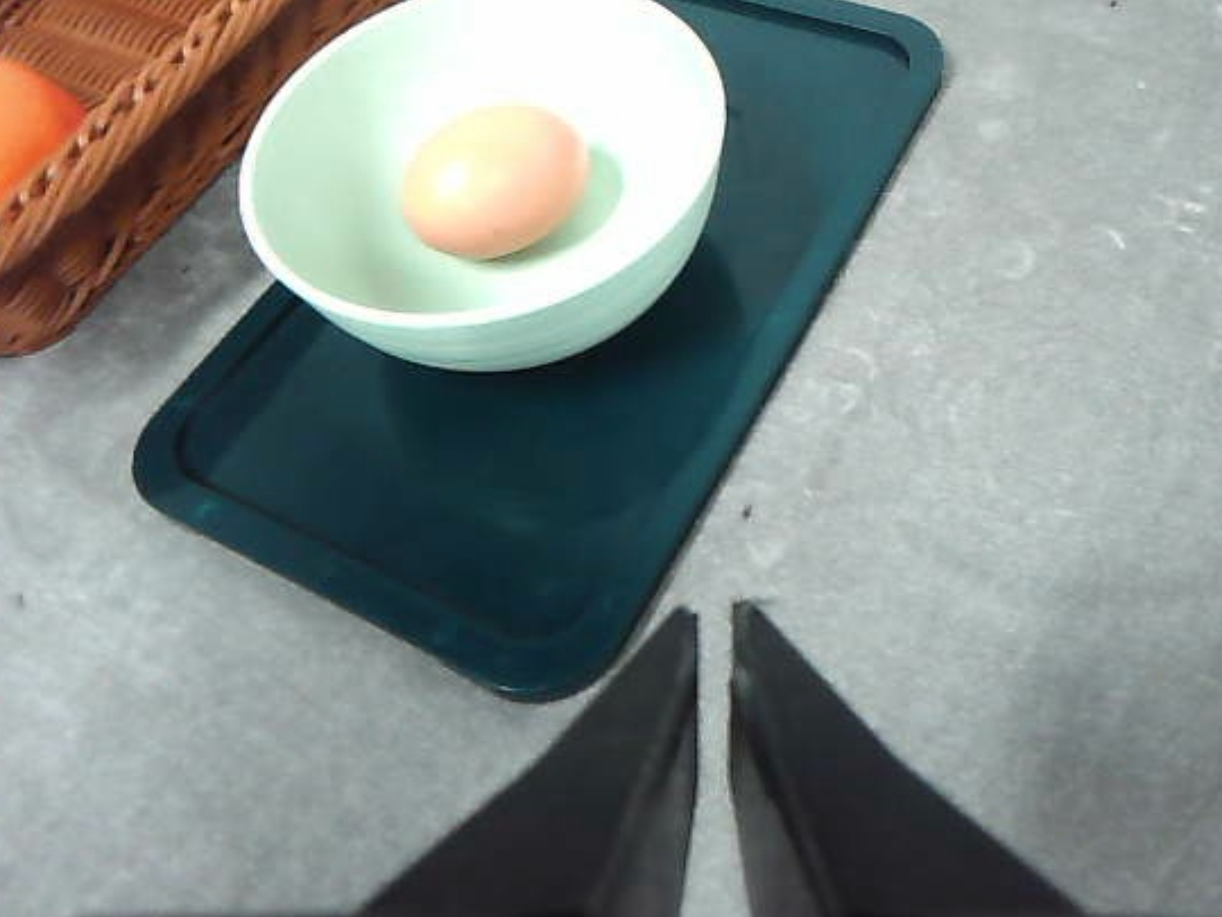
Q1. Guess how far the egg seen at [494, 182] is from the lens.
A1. Estimated at 0.294 m.

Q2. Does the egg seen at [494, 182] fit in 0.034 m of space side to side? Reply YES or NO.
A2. NO.

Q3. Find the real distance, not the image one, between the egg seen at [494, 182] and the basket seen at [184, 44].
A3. Around 0.103 m.

